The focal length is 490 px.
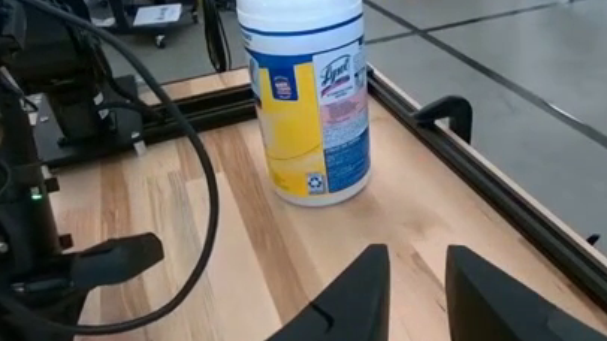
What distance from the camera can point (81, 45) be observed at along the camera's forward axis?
1.808 feet

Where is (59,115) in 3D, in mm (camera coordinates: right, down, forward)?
(-277, -62, 600)

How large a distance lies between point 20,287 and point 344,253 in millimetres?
237

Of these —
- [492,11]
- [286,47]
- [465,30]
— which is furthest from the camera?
[492,11]

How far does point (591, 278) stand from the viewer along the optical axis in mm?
345

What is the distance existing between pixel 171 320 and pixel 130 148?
0.289 meters

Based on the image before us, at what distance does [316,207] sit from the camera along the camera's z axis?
0.488 m

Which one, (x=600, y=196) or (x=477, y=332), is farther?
(x=600, y=196)

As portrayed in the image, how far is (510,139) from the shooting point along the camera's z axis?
2.049m

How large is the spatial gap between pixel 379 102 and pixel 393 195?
0.677 feet

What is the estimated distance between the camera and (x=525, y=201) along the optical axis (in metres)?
0.426

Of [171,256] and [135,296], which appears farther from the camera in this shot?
[171,256]

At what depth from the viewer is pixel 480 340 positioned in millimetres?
76

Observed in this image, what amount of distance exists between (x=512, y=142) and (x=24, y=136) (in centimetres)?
201.2

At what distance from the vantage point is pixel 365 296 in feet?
0.252

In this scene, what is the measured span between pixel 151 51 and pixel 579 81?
2673mm

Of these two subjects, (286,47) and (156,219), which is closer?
(286,47)

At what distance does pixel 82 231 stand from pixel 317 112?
0.865 ft

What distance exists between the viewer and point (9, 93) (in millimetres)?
326

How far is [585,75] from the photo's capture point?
8.106 ft

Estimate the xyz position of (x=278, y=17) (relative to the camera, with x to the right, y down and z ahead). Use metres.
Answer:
(-0.018, -0.120, 0.388)

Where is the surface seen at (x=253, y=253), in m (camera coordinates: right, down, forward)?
(-0.043, 0.075, 0.446)

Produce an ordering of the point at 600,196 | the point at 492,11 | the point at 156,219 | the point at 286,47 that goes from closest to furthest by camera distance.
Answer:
the point at 286,47 → the point at 156,219 → the point at 600,196 → the point at 492,11
